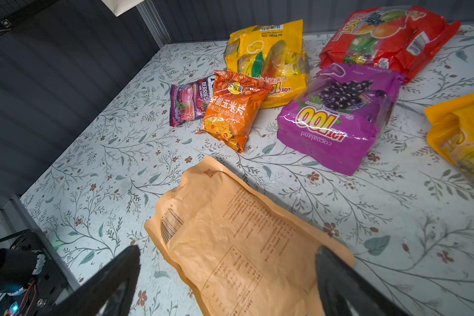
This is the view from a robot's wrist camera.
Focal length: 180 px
If the red snack packet near (391, 37) got shoved away from the tan pouch, would it move to the right from the camera's view?
Yes.
If the red snack packet near (391, 37) slid steadily leftward across the picture while the orange packet near (240, 92) stayed put, would their side-to-side gap shrink at first?
Yes.
If this photo is mirrored horizontally, which side of the tan pouch will the purple packet near (332, 123) be on, right or left?
Left.
